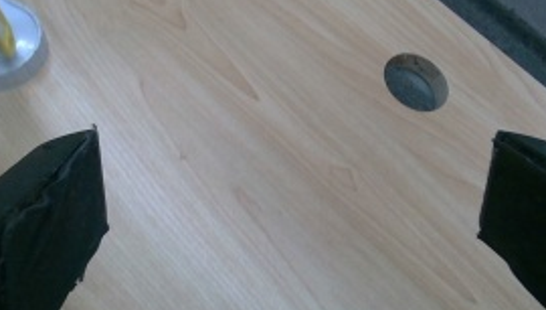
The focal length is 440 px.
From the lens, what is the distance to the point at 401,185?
0.29m

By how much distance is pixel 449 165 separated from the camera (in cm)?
30.0

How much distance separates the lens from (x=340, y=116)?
0.29 meters

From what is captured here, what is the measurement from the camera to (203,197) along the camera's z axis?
9.92 inches

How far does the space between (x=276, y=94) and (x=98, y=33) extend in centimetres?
12.3

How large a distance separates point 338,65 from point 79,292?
8.45 inches

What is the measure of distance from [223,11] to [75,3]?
100 mm

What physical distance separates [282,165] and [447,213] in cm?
11.0

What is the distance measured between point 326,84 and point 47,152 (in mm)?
241

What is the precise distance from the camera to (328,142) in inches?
11.22

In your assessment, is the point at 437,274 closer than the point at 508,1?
Yes

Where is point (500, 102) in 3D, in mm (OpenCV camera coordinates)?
(170, -40, 333)

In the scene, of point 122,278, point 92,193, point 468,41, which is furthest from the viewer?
point 468,41

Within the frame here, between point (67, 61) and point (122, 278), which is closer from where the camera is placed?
point (122, 278)

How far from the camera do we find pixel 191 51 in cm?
28.7

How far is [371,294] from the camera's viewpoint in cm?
25.4

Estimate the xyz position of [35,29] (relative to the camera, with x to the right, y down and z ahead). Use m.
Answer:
(-0.143, -0.075, 0.252)

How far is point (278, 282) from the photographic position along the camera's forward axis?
244mm

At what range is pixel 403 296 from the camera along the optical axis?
0.26 metres

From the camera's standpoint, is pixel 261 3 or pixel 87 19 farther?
pixel 261 3

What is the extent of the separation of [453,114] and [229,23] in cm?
17.3

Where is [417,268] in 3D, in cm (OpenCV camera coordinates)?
(8.4, 6.6, 26.6)

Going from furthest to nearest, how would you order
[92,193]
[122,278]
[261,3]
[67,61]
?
[261,3]
[67,61]
[122,278]
[92,193]
